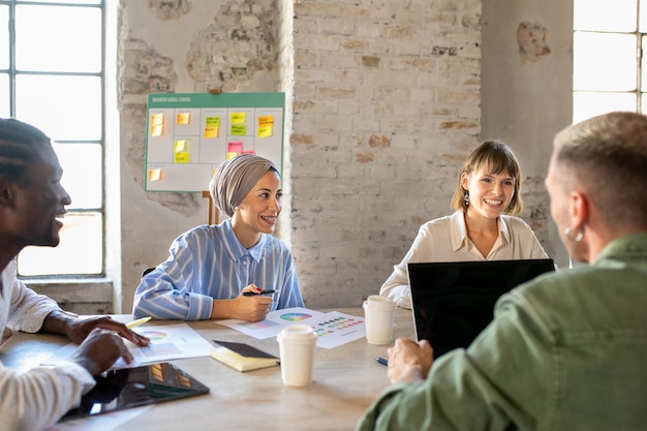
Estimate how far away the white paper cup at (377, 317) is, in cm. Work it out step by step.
Endpoints: (379, 295), (379, 345)
Actual span ≈ 15.3 cm
Span in pixels = 345 - 295 = 50 px
Focal length ≈ 600 px
Distance = focal length * actual span / span in pixels = 600 * 15.3 / 50 = 183.6 cm
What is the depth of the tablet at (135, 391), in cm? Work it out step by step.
Endpoints: (61, 419), (209, 391)
Actual span ≈ 34.5 cm
Span in pixels = sqrt((209 - 61)^2 + (419 - 391)^2) = 151 px
Distance = focal length * actual span / span in pixels = 600 * 34.5 / 151 = 137.1 cm
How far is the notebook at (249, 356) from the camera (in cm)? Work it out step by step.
Endpoints: (212, 340), (272, 366)
Actual span ≈ 17.5 cm
Span in pixels = sqrt((272 - 212)^2 + (366 - 340)^2) = 65 px
Distance = focal length * actual span / span in pixels = 600 * 17.5 / 65 = 161.5 cm
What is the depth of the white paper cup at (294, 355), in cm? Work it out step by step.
Endpoints: (297, 324), (296, 387)
Actual span ≈ 15.0 cm
Span in pixels = sqrt((297 - 296)^2 + (387 - 324)^2) = 63 px
Distance = focal length * actual span / span in pixels = 600 * 15.0 / 63 = 142.9 cm
